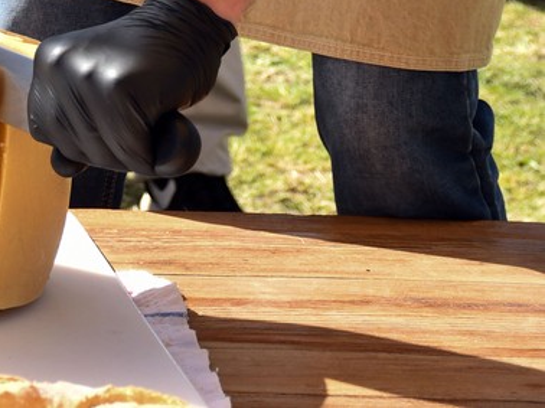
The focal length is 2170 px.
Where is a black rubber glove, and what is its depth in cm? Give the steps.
Pixel: (129, 87)
Edge pixels: (51, 144), (221, 18)
Size in pixels = √((221 - 51)² + (144 - 18)²) = 212 px
Physical size ≈ 10.1 cm
Depth = focal length · physical size / size in pixels = 2170 · 10.1 / 212 = 103.4 cm
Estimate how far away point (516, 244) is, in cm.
134.0
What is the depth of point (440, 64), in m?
1.502
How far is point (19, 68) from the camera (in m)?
1.079
